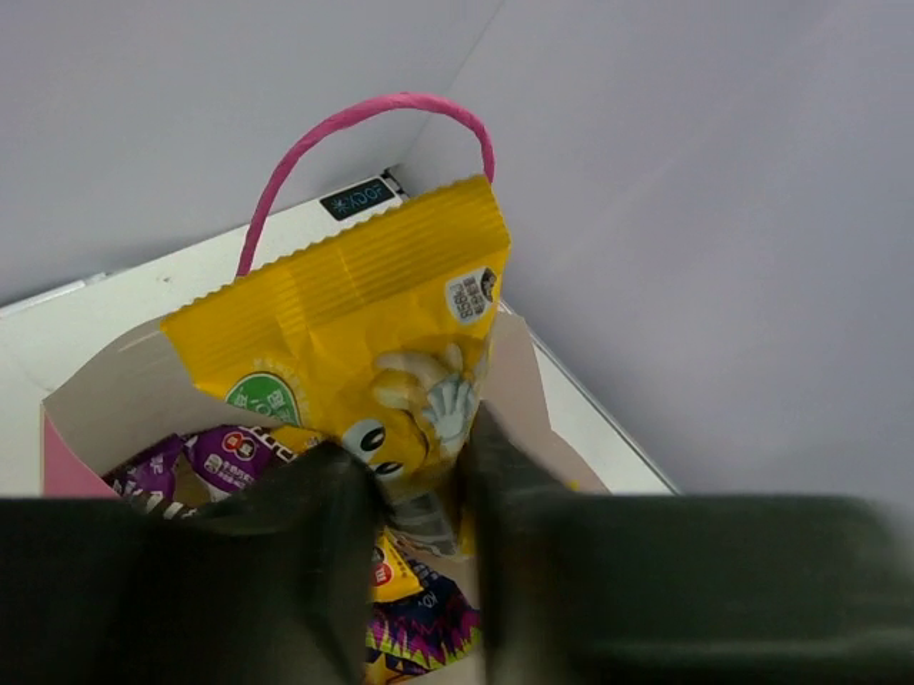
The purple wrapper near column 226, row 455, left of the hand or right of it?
Left for the purple wrapper near column 226, row 455.
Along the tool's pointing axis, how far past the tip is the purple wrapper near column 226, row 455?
The purple wrapper near column 226, row 455: 6.0 cm.
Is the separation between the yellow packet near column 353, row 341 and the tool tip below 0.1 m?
yep
